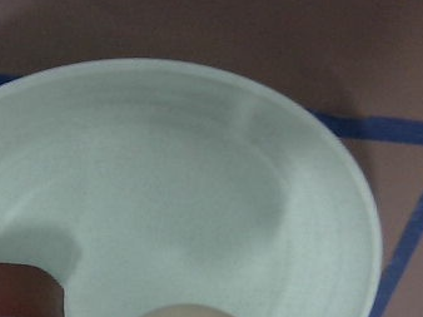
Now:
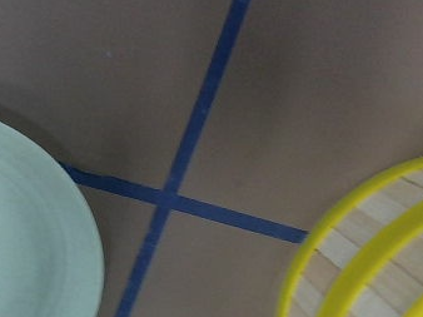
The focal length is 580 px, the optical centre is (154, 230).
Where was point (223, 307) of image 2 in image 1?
out of view
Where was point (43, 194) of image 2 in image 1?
[281, 164]
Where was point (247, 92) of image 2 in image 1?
out of view
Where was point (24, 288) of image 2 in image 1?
[250, 288]
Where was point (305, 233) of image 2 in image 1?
out of view
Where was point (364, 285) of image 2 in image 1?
out of view
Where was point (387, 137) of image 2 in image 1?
out of view
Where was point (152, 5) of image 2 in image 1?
out of view
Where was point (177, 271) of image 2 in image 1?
out of view
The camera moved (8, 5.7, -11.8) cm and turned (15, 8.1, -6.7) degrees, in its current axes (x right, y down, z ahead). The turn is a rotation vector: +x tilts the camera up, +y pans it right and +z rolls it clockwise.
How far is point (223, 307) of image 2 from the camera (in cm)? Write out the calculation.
Same point in image 1: out of view, so can't triangulate
Depth ≈ 39.9 cm
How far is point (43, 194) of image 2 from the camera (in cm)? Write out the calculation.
Same point in image 1: (281, 164)
Lens distortion: small
With the camera's turn undone = (281, 164) rotated by (-15, -8.1, 6.7) degrees = (195, 327)
Shift in x = 195 - 43 = 152 px
Pixels from centre = 195 - 154 = 41 px
Depth = (focal length × move right - pixels from centre × move ahead) / shift = (580 × 8 - 41 × (-11.8)) / 152 = (4640 - (-483.8)) / 152 = 5123.8 / 152 = 33.7 cm
